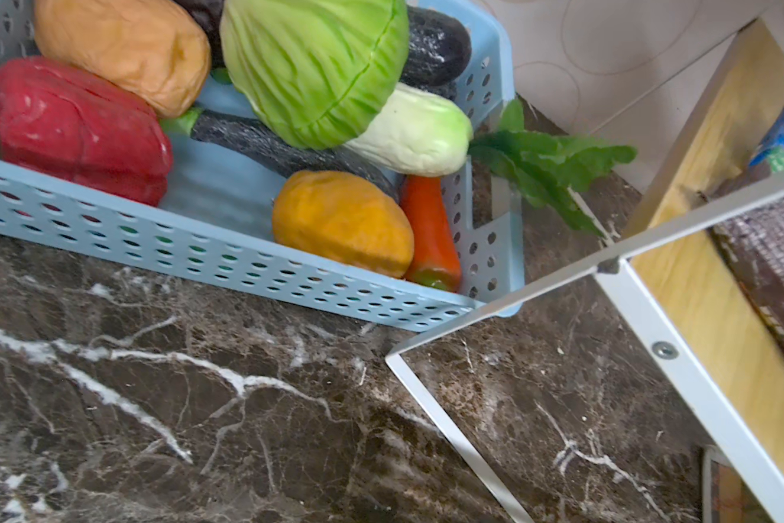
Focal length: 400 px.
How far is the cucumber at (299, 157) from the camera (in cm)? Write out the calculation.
True size ≈ 14.5 cm
Endpoints: (177, 118), (396, 189)
Size in pixels = sqrt((396 - 177)^2 + (189 - 118)^2) = 230 px
Distance from the camera = focal length * true size / size in pixels = 400 * 14.5 / 230 = 25.2 cm
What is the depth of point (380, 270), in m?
0.225
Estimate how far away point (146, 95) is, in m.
0.212
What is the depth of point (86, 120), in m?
0.173
